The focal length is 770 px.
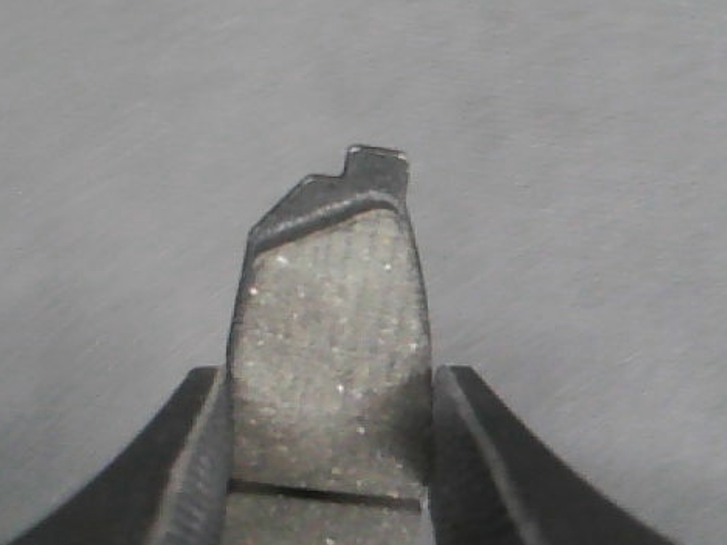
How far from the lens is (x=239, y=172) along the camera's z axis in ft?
0.80

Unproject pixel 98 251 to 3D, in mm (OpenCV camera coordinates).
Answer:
(-84, -7, 240)

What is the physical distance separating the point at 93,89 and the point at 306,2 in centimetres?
7.4

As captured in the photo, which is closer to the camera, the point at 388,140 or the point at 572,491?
the point at 572,491

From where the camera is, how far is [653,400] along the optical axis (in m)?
0.26

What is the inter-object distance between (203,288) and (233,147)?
46 mm

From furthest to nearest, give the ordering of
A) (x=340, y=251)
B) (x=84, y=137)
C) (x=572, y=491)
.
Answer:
(x=84, y=137) → (x=340, y=251) → (x=572, y=491)

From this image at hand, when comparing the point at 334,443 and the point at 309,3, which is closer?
the point at 334,443

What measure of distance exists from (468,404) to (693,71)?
20.5cm

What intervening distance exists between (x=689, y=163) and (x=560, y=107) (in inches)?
1.87

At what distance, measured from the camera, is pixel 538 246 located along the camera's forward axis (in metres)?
0.26

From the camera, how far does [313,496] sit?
0.12m

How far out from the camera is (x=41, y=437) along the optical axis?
0.785 ft

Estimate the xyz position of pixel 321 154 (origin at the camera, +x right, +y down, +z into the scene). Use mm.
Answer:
(-13, -38, 244)

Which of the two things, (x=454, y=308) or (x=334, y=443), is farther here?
(x=454, y=308)

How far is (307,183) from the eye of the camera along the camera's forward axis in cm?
13.1

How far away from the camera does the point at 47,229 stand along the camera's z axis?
23.8 cm

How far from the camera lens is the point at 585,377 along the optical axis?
259mm

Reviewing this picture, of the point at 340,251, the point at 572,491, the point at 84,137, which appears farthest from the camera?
the point at 84,137

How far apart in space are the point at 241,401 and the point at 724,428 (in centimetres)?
20.6

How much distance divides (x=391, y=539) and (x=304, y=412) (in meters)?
0.03

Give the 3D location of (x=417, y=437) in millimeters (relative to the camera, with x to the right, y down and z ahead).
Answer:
(8, 26, 122)

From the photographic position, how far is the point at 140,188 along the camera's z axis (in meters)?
0.24
